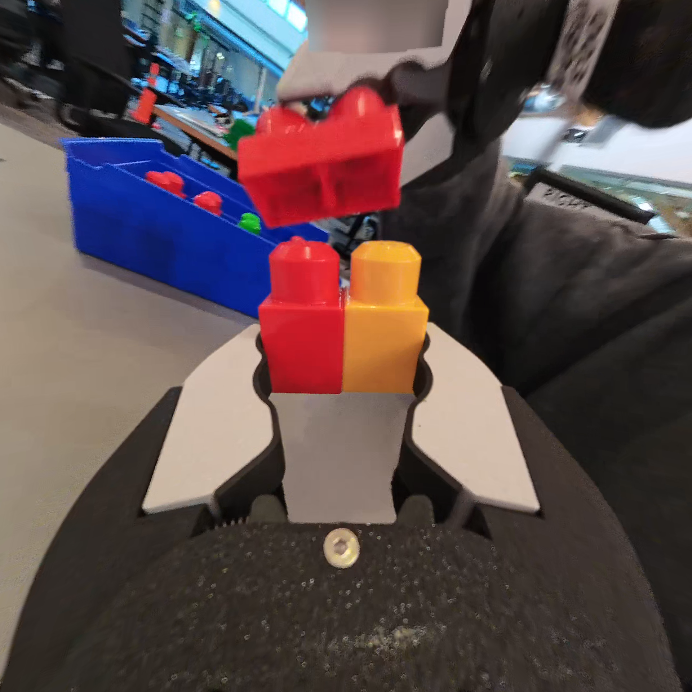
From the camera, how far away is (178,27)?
4.770m

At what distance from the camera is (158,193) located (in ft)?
0.908

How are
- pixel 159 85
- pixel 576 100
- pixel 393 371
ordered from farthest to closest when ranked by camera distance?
pixel 159 85 > pixel 576 100 > pixel 393 371

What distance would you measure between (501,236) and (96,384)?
444 mm

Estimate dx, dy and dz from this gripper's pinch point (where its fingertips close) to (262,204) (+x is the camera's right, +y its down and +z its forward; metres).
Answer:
(-0.035, -0.052, -0.018)

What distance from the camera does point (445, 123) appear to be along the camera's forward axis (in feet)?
0.506

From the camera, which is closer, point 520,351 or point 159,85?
point 520,351

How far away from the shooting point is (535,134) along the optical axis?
413.4 centimetres

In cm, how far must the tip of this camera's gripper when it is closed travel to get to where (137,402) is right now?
17.6

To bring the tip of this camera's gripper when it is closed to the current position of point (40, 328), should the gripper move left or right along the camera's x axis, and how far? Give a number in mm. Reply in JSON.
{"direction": "left", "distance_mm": 231}

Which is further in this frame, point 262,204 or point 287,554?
point 262,204

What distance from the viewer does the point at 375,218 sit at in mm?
4385

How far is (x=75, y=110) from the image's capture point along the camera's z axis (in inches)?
57.49

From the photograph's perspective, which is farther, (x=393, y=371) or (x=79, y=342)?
(x=79, y=342)

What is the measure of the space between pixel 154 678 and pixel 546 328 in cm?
41.2

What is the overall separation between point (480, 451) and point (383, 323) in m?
0.054

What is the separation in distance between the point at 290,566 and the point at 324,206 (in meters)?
0.129

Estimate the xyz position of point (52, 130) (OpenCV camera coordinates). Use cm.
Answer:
(-228.6, -167.7, 225.8)

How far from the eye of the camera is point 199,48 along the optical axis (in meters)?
4.883

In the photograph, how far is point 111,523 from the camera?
0.183 feet

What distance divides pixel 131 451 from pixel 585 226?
18.08 inches

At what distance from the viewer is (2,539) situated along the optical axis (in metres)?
0.133

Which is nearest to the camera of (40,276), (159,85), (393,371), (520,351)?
(393,371)

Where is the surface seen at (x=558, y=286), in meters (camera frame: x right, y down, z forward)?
(0.250, -0.070, 0.342)

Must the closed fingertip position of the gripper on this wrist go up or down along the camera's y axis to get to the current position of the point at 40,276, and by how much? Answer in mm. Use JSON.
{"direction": "up", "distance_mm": 52}

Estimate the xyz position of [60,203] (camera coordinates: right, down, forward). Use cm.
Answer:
(-35.3, -17.6, 35.9)

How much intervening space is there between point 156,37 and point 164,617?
690.1 centimetres
